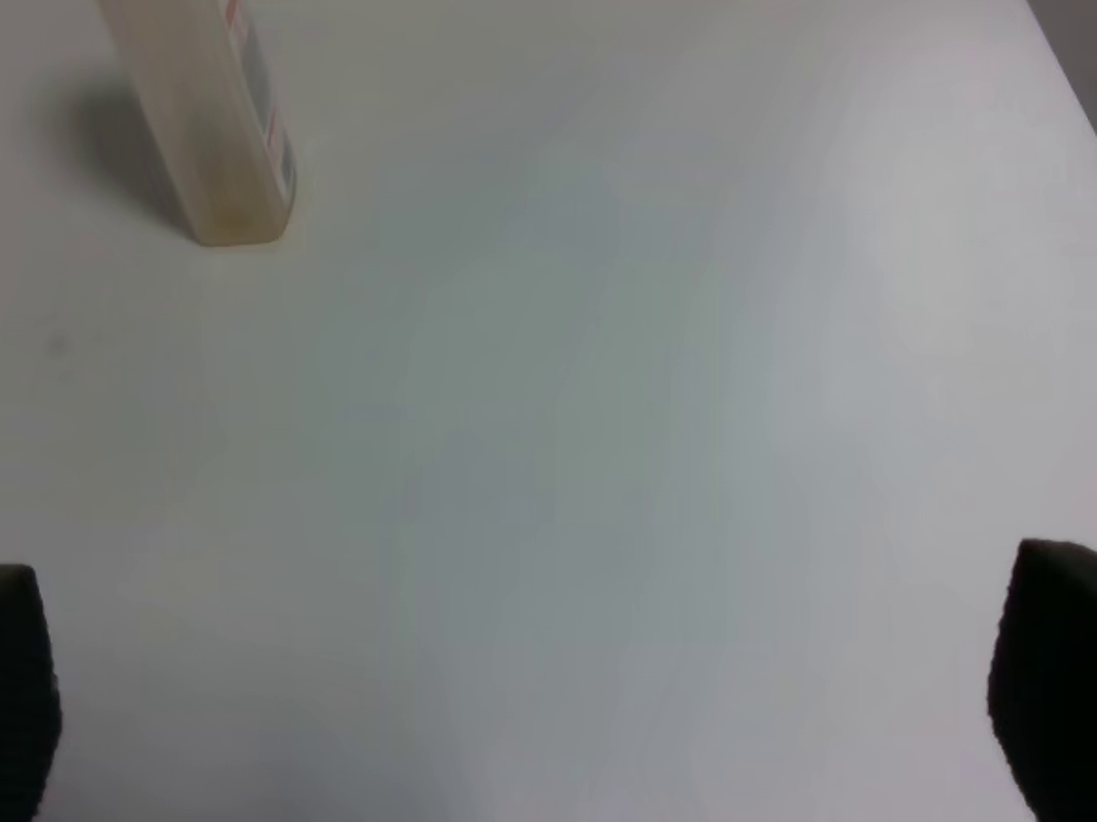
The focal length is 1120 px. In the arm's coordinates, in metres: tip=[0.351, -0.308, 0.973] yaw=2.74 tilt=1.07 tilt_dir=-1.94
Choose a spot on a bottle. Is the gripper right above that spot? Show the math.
Bottle: pixel (202, 94)
Where the gripper would land: below the picture
Gap right in the picture: about -0.126 m
Gap up in the picture: about 0.312 m
Picture right, in the arm's axes = (cos(yaw), sin(yaw)) = (cos(2.74), sin(2.74)) = (-0.920, 0.391)
Picture up, in the arm's axes = (-sin(yaw), cos(yaw)) = (-0.391, -0.920)
Move = gap right * picture right + gap up * picture up = -0.126 * (-0.920, 0.391) + 0.312 * (-0.391, -0.920) = (-0.006, -0.336) m
Target = tip + move = (0.351, -0.308) + (-0.006, -0.336) = (0.345, -0.644) m
Distance to move = sqrt((-0.006)^2 + (-0.336)^2) = 0.336 m
Lined up (within 0.02 m)? 0.336 >= 0.02, so no
